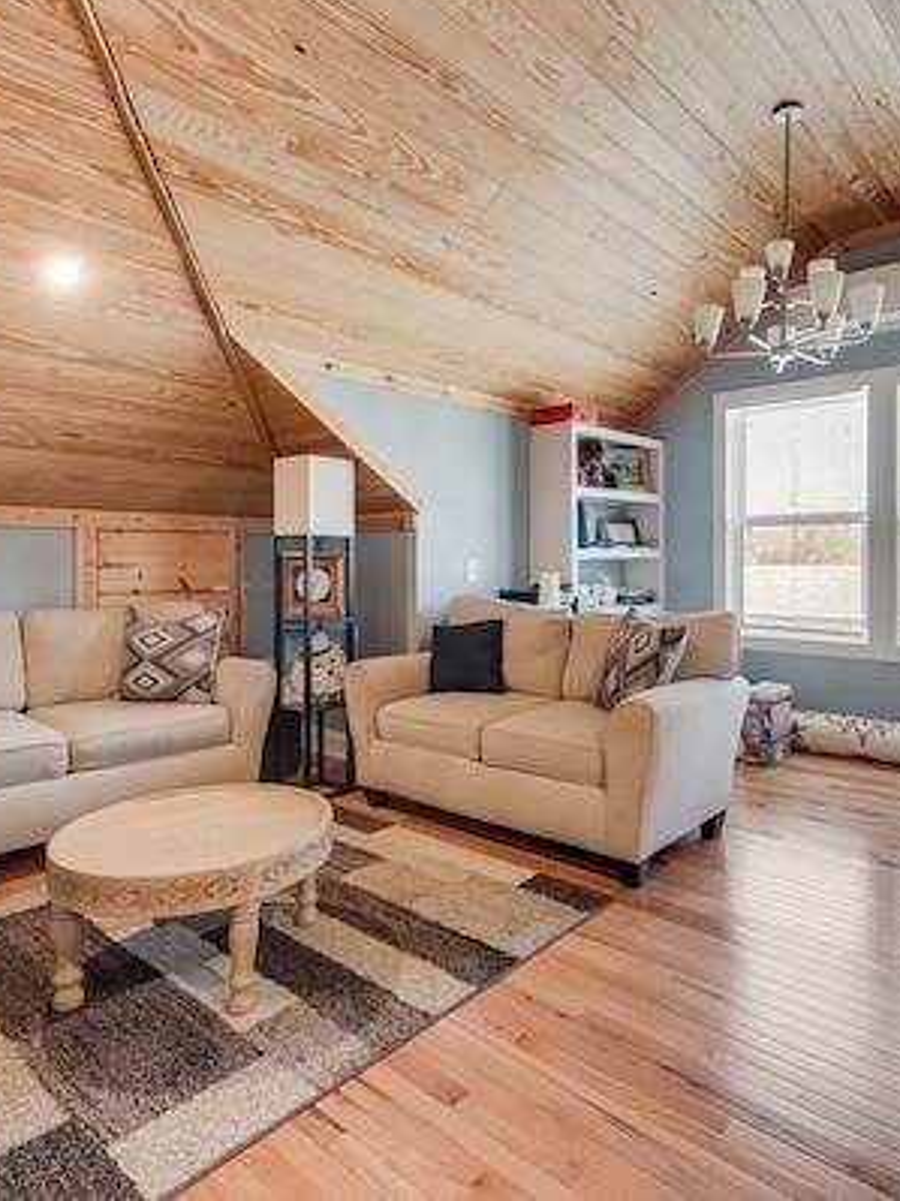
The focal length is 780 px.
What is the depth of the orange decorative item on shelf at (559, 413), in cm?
471.3
